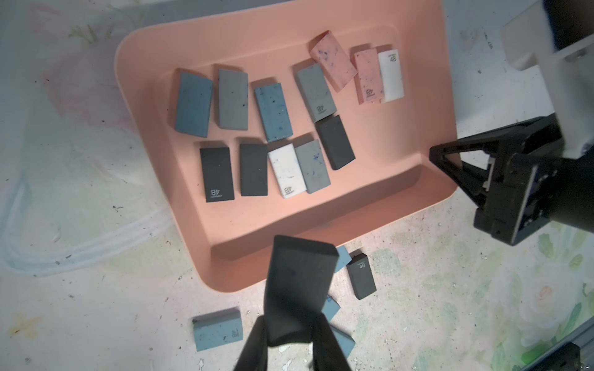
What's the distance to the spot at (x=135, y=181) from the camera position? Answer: 178 millimeters
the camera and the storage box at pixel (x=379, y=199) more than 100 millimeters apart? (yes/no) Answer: yes
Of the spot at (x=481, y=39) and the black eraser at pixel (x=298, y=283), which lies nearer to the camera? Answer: the black eraser at pixel (x=298, y=283)
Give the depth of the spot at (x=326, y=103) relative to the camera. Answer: 201 millimeters
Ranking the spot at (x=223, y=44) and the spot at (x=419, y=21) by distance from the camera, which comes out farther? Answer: the spot at (x=419, y=21)
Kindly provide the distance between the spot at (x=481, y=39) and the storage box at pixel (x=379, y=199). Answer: 221 millimeters
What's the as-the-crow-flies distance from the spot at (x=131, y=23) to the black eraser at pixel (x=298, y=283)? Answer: 222 millimeters
